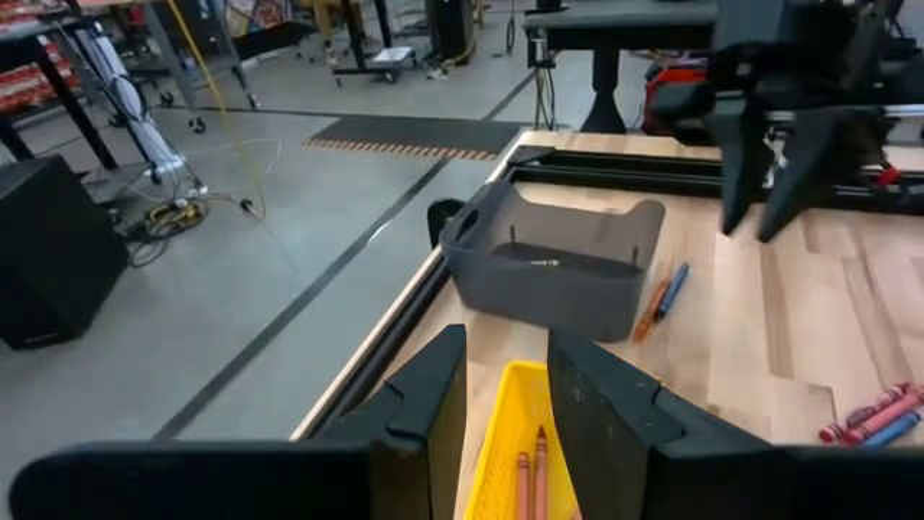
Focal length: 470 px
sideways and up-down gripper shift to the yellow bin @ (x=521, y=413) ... right: 32 mm / down: 178 mm
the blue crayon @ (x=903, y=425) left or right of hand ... right
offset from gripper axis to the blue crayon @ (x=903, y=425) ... right: 299 mm / down: 164 mm
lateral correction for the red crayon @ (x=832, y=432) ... right: 251 mm
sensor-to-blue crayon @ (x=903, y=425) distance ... 329 mm
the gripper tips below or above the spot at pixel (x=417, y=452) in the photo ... above
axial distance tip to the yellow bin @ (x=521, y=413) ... 206 mm
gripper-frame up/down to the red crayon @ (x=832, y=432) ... down: 171 mm
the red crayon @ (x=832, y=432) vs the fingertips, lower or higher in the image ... lower
